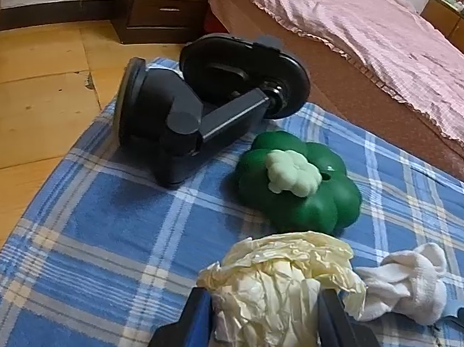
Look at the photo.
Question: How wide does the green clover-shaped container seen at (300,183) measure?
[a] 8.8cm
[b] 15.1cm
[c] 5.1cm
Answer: a

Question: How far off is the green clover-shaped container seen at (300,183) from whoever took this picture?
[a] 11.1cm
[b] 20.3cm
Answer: b

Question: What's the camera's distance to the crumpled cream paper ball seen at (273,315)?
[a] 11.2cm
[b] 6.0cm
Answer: a

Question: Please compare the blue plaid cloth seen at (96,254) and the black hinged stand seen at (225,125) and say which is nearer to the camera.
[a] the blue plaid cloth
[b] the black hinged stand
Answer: a

